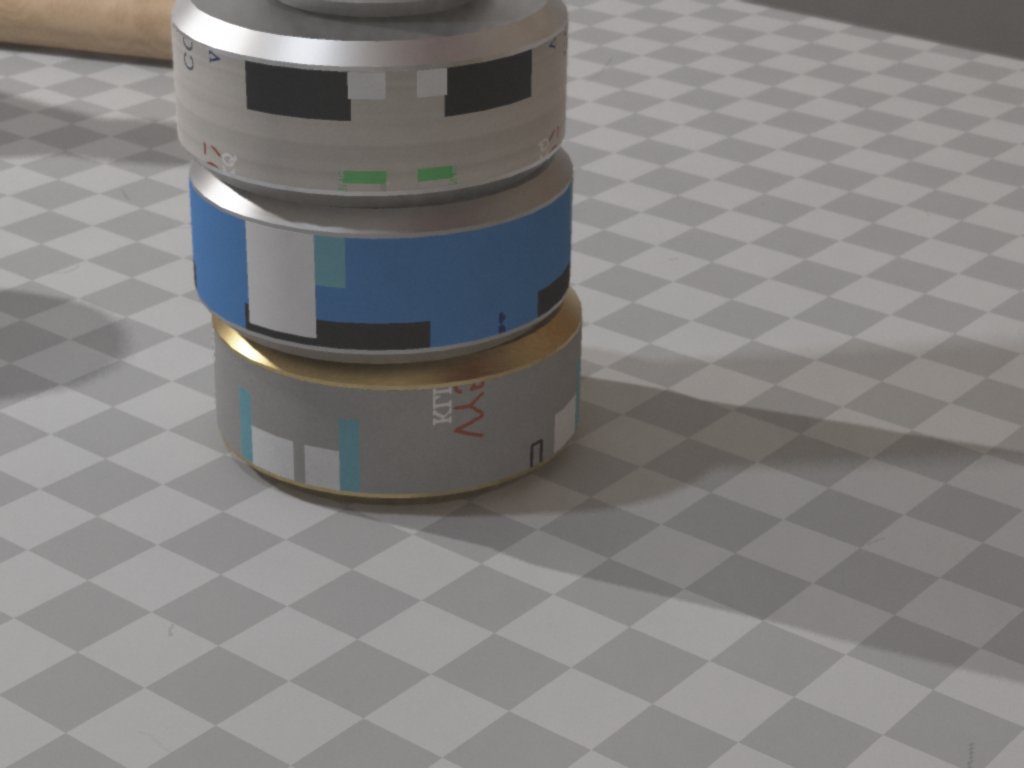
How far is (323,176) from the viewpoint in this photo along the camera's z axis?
0.420 m

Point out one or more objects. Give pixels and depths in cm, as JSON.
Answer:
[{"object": "can", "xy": [384, 268], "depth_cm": 42.7}]

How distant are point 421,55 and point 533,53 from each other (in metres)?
0.027

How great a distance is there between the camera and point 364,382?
0.441 metres

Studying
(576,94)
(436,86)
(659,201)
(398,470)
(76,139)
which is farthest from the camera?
(576,94)

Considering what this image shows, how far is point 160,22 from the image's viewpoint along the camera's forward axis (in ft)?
2.424

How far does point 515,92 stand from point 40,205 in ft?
0.793

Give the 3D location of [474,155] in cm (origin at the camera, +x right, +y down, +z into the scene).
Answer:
(-0.8, -4.7, 42.4)

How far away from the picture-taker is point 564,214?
453 mm

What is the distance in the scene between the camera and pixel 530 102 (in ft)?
1.412

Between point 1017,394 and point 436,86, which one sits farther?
point 1017,394

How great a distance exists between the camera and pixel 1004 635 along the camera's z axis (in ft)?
1.355

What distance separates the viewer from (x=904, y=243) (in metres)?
0.604

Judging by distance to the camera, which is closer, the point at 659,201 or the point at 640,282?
the point at 640,282

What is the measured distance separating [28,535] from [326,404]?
6.9 cm

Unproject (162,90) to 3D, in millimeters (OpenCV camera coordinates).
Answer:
(-122, -102, 725)

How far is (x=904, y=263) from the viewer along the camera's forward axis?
0.590 meters

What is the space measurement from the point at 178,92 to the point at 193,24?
0.018 m
